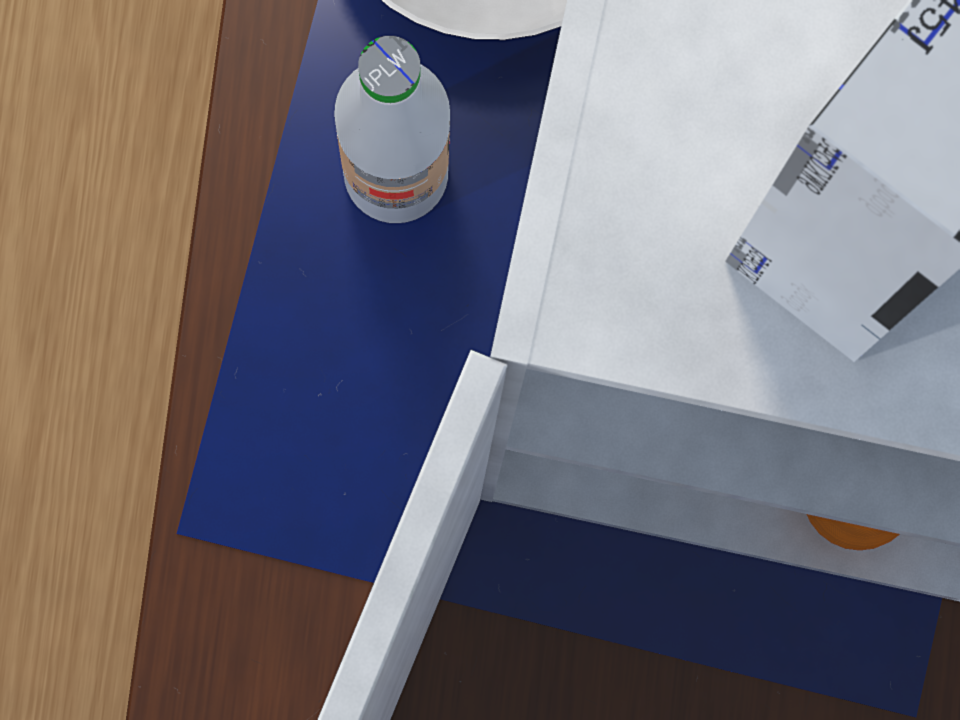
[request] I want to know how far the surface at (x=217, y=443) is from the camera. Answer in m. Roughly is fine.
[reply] 1.4 metres.
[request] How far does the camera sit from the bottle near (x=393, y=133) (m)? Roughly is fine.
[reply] 1.3 metres.
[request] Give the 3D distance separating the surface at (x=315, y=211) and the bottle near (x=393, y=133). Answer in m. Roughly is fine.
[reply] 0.2 metres.
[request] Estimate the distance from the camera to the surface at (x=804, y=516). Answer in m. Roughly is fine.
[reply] 1.4 metres.
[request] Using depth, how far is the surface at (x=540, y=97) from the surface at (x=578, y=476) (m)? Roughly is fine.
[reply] 0.2 metres.
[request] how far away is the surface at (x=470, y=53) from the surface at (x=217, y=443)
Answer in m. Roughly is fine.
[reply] 0.3 metres.
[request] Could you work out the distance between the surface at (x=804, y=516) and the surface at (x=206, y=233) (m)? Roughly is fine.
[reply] 0.4 metres.
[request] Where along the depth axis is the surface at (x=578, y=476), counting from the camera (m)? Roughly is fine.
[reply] 1.4 metres.
